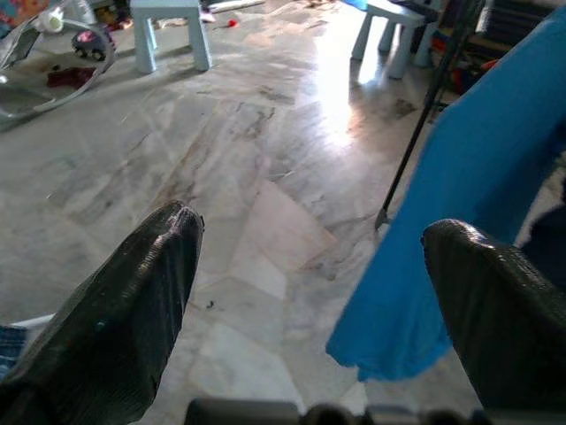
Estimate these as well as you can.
Question: I want the one farther from the camera, the spot at pixel column 118, row 189 or the spot at pixel column 242, row 364.
Answer: spot at pixel column 118, row 189

Question: The spot at pixel column 318, row 168 further away than the spot at pixel column 245, row 243? Answer yes or no.
Answer: yes

Question: How far off is the spot at pixel column 164, row 197 from whoever took this picture (inches)? Round it.
Answer: 44

Question: Measured from the camera, is the spot at pixel column 132, row 314 farther than the spot at pixel column 159, row 219? Answer yes or no.
Answer: no

Question: need distance the spot at pixel column 132, row 314 to the spot at pixel column 318, row 168
Measure in inches. Round it.
Answer: 48

